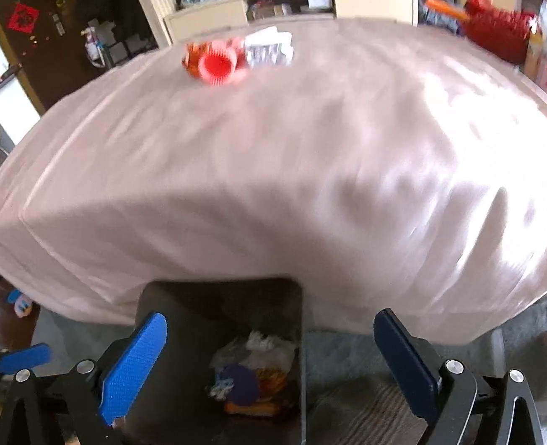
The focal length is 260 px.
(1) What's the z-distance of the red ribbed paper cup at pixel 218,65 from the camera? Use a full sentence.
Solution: The distance from the camera to the red ribbed paper cup at pixel 218,65 is 8.4 inches.
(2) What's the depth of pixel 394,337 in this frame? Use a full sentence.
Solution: The camera is separated from pixel 394,337 by 3.3 inches.
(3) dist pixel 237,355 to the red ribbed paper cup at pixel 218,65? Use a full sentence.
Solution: The real-world distance between pixel 237,355 and the red ribbed paper cup at pixel 218,65 is approximately 16.6 inches.
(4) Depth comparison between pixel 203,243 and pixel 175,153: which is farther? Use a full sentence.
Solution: In terms of distance to the camera, between pixel 203,243 and pixel 175,153 the larger belongs to pixel 203,243.
